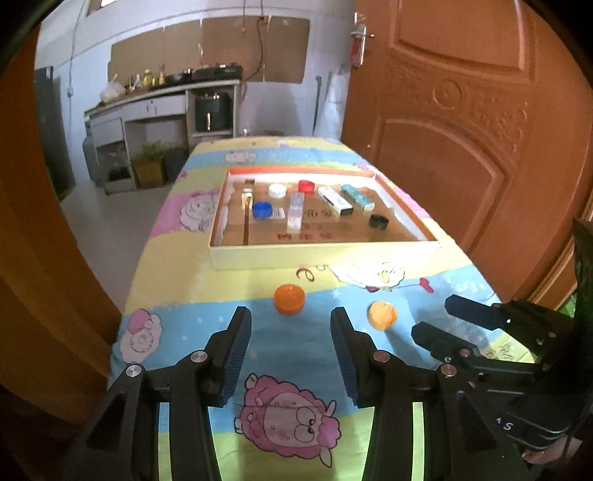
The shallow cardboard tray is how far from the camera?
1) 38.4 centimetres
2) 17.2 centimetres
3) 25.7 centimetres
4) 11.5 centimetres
3)
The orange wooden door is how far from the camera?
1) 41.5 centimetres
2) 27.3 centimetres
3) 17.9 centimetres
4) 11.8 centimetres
1)
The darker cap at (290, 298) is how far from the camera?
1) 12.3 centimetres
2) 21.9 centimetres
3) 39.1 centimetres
2)
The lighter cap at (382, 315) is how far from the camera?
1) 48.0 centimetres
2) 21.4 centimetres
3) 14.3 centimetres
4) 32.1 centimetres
2)
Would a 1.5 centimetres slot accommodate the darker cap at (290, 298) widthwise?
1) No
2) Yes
1)
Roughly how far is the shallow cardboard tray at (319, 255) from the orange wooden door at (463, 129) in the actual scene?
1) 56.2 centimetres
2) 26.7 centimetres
1)
